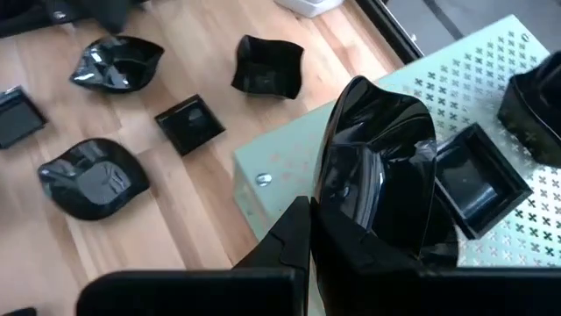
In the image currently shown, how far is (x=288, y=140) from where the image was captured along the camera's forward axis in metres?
0.207

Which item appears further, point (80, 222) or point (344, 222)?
point (80, 222)

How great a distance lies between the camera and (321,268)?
8.5cm

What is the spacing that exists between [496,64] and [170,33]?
0.398 m

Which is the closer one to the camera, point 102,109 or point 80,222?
point 80,222

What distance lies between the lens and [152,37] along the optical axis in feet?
1.300

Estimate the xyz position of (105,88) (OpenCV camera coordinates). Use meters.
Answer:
(-0.219, -0.087, 0.344)

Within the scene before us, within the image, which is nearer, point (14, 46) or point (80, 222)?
point (80, 222)

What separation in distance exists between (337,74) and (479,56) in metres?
0.191

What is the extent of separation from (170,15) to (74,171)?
258 mm

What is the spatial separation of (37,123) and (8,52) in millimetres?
116

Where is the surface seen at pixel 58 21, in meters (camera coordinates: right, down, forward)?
(-0.290, -0.176, 0.360)

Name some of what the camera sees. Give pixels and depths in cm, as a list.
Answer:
- square plate [478, 179]: 20.8 cm
- held plate [377, 167]: 11.3 cm

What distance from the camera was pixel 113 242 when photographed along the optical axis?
302mm

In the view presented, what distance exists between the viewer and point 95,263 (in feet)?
0.959

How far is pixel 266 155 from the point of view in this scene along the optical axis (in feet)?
0.658

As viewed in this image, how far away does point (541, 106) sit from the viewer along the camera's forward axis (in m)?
0.205

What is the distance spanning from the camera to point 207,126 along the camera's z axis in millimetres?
352
